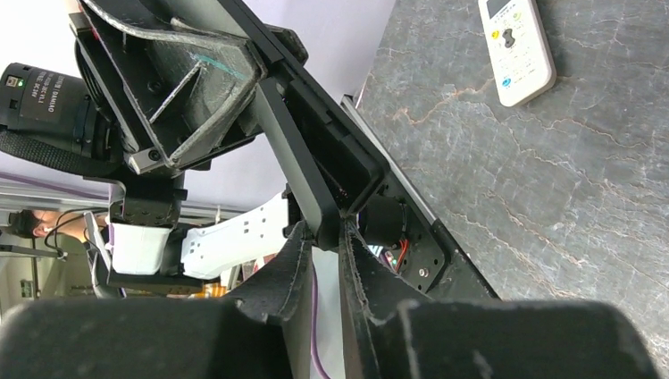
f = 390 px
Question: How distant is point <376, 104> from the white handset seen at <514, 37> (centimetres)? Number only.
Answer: 28.1

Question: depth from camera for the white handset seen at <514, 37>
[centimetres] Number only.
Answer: 33.6

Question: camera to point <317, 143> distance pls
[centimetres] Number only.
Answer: 14.0

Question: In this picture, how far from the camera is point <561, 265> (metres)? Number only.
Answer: 0.297

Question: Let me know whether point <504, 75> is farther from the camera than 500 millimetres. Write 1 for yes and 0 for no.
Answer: 0

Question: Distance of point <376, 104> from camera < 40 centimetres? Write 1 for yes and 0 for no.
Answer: 0

